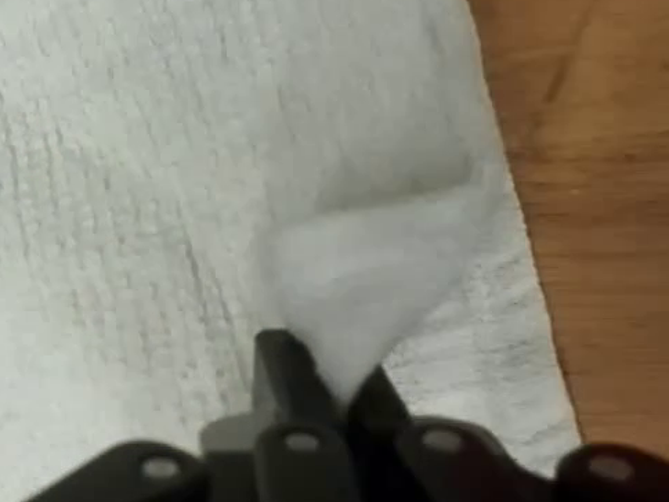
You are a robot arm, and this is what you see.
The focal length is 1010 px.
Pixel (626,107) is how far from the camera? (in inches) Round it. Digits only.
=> 10
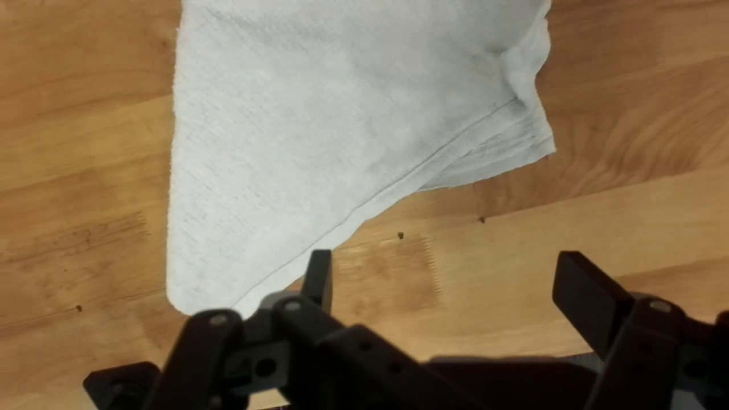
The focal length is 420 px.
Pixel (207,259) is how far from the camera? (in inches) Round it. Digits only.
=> 13
